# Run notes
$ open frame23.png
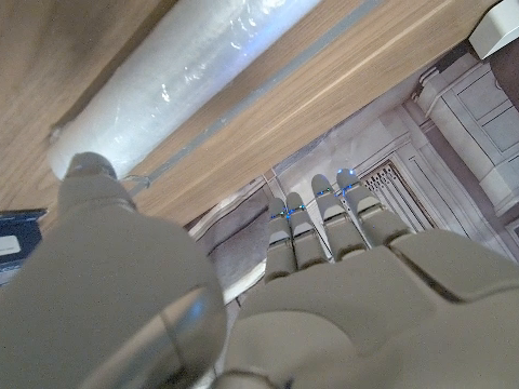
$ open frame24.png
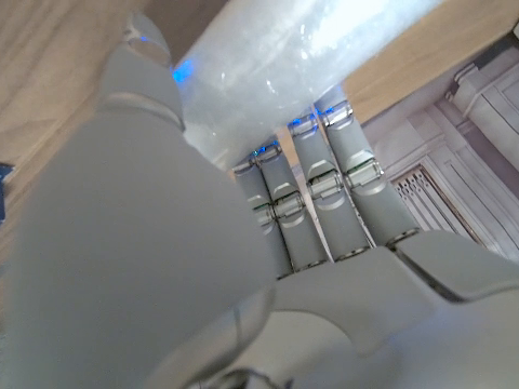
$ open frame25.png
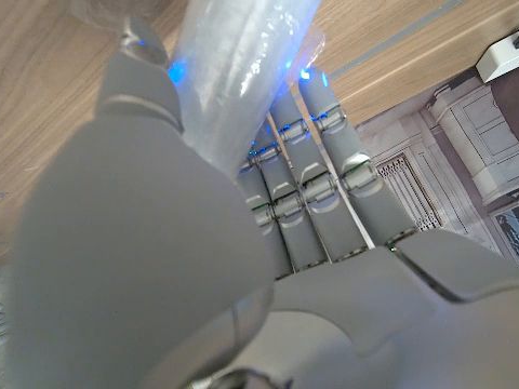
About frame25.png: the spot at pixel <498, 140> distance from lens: 19.1 inches
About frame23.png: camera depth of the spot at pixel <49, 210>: 10.7 inches
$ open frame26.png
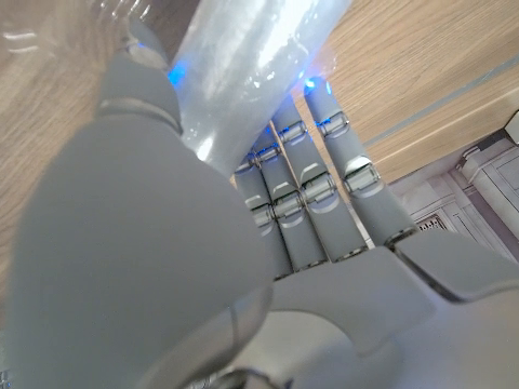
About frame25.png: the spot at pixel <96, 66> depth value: 9.6 inches
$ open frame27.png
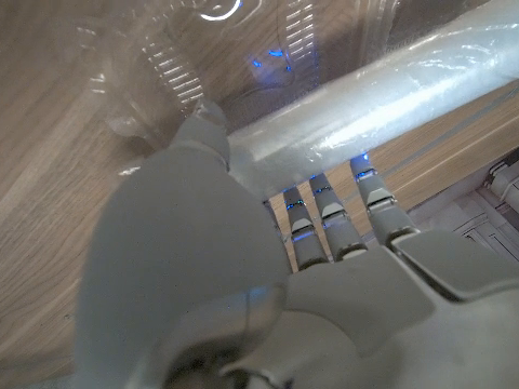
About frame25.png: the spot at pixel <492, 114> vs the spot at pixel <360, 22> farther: the spot at pixel <492, 114>
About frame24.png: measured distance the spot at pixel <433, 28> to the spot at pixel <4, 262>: 25.2 inches
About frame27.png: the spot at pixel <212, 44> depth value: 5.8 inches
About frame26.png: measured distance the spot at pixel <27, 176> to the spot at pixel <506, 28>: 19.7 inches
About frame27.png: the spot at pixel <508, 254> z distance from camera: 17.8 inches
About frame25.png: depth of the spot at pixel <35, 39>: 8.2 inches
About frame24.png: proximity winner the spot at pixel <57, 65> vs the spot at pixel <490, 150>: the spot at pixel <57, 65>
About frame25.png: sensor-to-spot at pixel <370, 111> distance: 22.1 inches
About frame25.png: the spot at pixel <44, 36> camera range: 8.1 inches
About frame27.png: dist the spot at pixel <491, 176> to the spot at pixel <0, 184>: 30.3 inches
